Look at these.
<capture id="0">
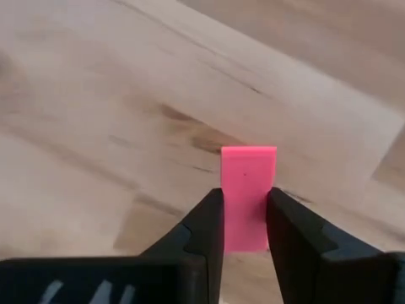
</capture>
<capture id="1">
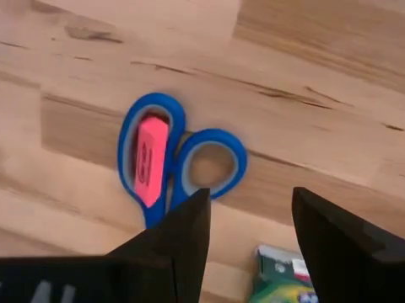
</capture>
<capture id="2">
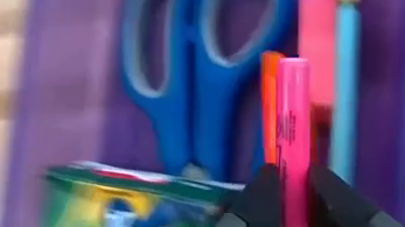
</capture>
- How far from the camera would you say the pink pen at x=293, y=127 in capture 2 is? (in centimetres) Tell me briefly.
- Somewhere near 9.7 cm.
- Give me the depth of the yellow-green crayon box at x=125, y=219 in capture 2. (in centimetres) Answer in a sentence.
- It's about 14.7 cm away.
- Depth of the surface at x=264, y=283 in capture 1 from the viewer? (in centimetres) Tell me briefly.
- 18.9 cm, roughly.
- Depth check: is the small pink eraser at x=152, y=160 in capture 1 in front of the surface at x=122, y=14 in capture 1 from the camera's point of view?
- Nope.
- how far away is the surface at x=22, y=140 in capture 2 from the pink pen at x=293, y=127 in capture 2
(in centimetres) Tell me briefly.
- Close to 15.5 cm.
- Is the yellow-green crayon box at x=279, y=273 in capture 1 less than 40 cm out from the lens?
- Yep.
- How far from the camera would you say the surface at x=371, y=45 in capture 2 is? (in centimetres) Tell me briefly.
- About 13.4 cm from the camera.
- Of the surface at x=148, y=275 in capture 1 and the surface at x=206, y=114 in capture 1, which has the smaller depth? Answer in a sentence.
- Pretty sure it's the surface at x=148, y=275 in capture 1.
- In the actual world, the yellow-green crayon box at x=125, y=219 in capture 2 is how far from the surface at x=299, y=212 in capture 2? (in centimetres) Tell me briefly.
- About 8.0 cm.
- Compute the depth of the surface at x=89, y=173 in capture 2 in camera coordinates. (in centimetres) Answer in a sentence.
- It's 16.0 cm away.
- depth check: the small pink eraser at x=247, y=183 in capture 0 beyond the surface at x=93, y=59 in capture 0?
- Nope.
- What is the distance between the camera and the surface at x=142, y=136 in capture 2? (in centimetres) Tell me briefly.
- Maybe 17.4 cm.
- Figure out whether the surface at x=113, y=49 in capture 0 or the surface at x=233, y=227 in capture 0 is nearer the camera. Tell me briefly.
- the surface at x=233, y=227 in capture 0
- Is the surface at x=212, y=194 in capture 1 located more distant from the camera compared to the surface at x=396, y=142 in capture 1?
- Yep.
